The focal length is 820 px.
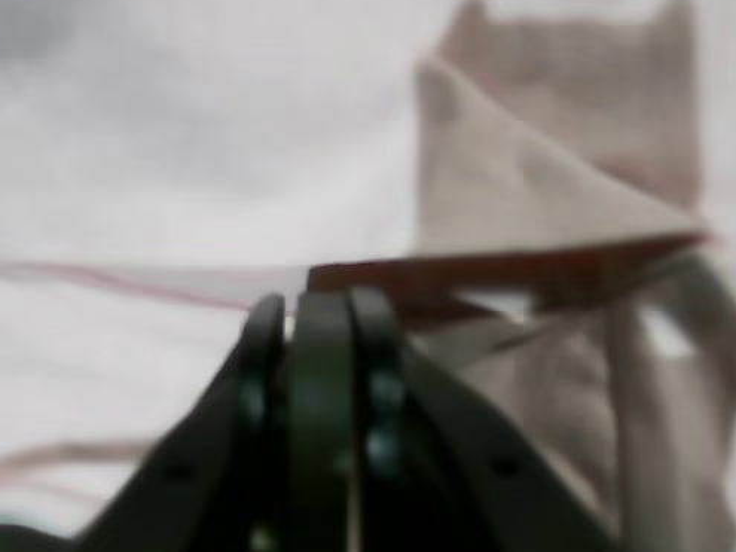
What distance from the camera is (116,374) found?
14.0 centimetres

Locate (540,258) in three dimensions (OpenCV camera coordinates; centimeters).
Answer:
(2.9, -0.3, 13.9)

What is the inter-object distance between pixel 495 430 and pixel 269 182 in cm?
6.7

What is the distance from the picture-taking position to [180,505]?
2.97 inches

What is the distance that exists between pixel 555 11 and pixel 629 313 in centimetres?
5.1

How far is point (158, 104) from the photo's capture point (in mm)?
137

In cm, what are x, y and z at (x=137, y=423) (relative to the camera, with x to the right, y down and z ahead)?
(-4.1, 2.6, 14.0)

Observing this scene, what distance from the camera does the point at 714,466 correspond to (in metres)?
0.14

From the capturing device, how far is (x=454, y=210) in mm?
137

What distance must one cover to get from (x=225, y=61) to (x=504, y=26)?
46 mm

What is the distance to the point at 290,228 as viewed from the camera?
13.8 cm

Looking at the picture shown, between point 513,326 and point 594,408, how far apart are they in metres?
0.02

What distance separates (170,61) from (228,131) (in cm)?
1.4

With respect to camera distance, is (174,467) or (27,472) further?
(27,472)

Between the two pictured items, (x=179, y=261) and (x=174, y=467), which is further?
(x=179, y=261)

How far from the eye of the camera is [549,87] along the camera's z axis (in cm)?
14.1

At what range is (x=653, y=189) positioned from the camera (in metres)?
0.14

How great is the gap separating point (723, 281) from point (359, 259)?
60 millimetres

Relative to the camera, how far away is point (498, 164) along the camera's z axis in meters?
0.14

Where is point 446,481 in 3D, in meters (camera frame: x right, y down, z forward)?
(0.008, 0.021, 0.082)
